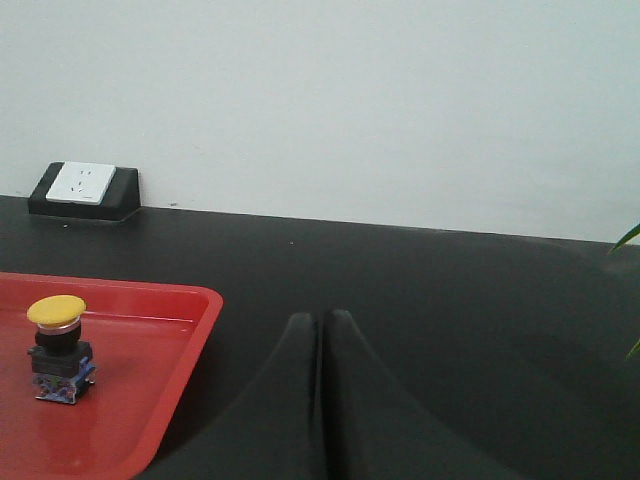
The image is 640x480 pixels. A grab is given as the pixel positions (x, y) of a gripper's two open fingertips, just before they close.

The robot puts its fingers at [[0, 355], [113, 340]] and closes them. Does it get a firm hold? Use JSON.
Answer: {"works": true}

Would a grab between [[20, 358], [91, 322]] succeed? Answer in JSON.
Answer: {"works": true}

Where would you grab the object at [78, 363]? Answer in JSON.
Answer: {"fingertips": [[14, 347], [101, 331]]}

